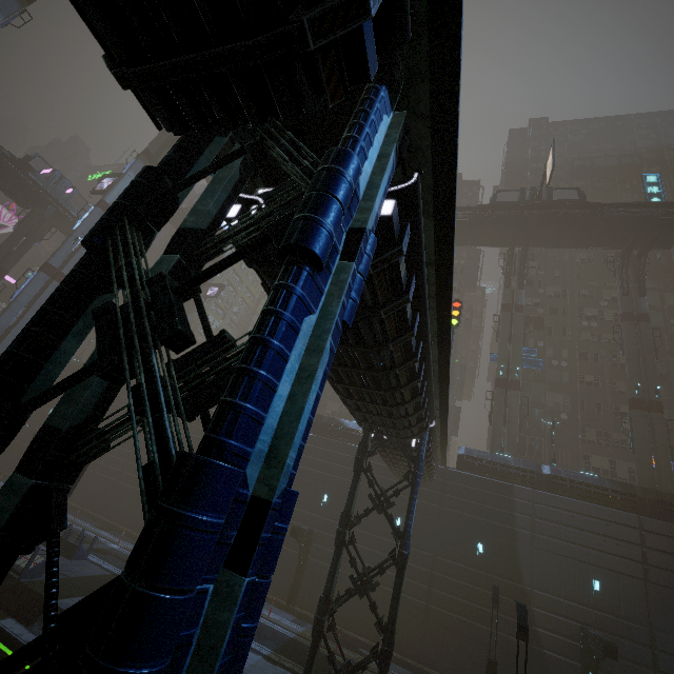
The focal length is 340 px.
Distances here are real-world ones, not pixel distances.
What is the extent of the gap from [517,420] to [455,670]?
61.0 ft

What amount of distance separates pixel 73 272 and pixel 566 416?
141ft

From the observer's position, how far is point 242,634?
2.42m

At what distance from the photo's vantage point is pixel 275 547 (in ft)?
8.82

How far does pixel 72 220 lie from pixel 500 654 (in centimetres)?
6167

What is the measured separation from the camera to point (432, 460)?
19.7 m

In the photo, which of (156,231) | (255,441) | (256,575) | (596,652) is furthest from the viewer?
(596,652)

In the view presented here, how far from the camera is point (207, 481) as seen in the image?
6.37 feet

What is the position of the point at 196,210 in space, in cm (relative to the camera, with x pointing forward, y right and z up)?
(512, -214, 193)

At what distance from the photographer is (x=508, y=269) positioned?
38344 mm

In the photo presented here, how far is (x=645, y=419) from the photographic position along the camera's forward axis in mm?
28047

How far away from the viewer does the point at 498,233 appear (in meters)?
37.7

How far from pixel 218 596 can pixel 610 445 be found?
4223cm

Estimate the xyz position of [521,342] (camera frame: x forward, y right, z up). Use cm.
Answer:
(3425, 1878, -59)

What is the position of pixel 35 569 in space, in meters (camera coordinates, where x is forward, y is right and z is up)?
(15.69, -14.05, -10.81)

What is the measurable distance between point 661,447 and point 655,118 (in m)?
57.9

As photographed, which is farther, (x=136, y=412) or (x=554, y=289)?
(x=554, y=289)

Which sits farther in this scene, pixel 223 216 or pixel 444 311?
pixel 444 311

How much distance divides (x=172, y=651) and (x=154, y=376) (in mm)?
1627

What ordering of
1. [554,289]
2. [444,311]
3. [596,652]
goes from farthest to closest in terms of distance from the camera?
[554,289], [596,652], [444,311]

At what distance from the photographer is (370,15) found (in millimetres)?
3123

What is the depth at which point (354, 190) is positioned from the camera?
3473 mm

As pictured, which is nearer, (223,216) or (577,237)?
(223,216)
